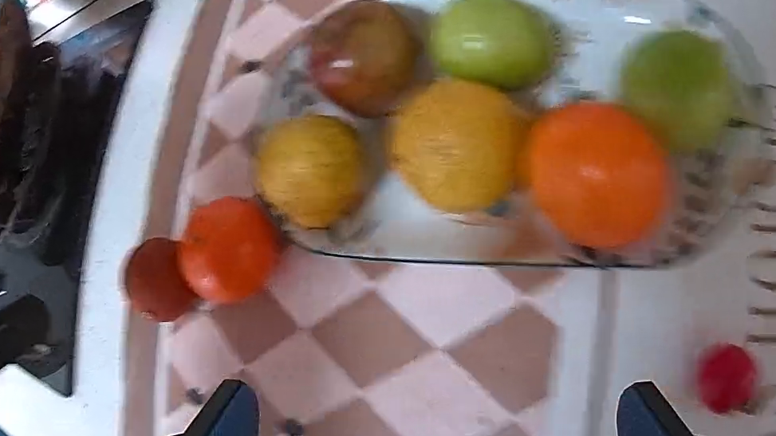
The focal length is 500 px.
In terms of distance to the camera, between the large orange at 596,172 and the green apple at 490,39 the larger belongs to the green apple.
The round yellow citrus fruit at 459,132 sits 19.6 centimetres from the camera.
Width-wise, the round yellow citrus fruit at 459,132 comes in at 5.5 centimetres.
